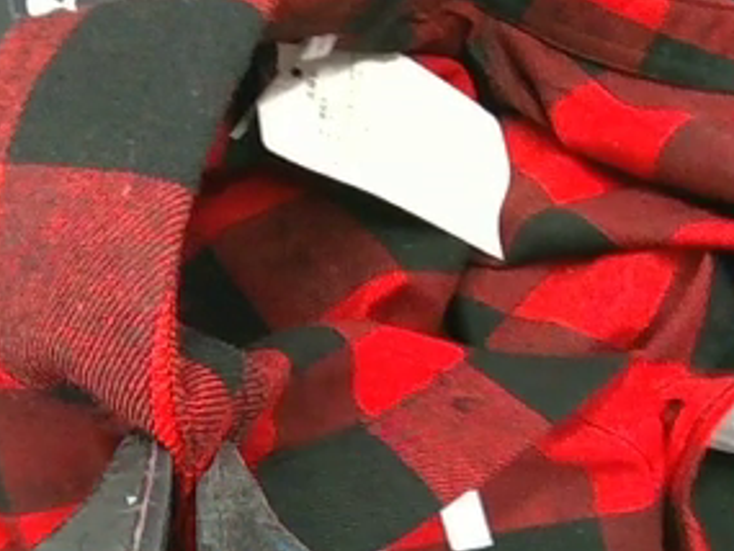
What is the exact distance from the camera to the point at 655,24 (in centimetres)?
31.1

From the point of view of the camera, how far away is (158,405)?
0.411 feet

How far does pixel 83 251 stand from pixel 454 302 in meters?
0.167

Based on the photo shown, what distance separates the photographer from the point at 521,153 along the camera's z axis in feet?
1.013

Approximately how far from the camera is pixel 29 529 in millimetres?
267

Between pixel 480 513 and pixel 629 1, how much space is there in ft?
0.509

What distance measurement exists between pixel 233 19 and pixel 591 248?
160mm

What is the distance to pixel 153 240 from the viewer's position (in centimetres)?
13.1

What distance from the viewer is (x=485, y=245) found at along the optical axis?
11.20 inches

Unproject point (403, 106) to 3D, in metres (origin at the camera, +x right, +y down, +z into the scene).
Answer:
(0.009, -0.045, 0.279)

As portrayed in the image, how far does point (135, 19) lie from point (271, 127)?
9.2 cm

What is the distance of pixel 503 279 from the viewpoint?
0.292 metres

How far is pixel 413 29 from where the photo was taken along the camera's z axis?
29.5 cm

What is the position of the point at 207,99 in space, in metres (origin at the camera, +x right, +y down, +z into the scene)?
(-0.023, -0.025, 0.144)

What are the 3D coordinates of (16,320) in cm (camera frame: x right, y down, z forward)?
(-4.9, 0.6, 13.7)

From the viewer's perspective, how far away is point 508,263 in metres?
0.291

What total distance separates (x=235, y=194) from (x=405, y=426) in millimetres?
94
